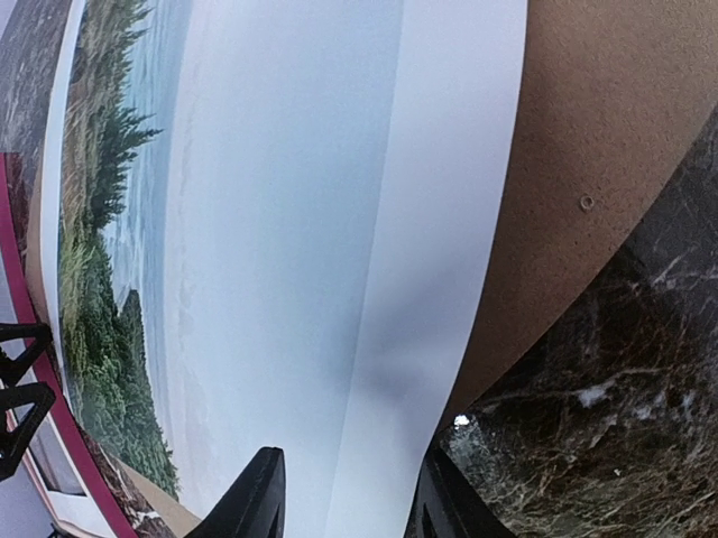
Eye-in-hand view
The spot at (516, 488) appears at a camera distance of 4.1 inches.
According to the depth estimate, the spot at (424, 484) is 3.4 inches from the camera.
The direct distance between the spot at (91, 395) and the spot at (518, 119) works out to 11.7 inches.
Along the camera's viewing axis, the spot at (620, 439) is 3.4 inches out.
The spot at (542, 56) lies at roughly 3.3 inches from the camera.
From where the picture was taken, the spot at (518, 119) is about 3.5 inches away.
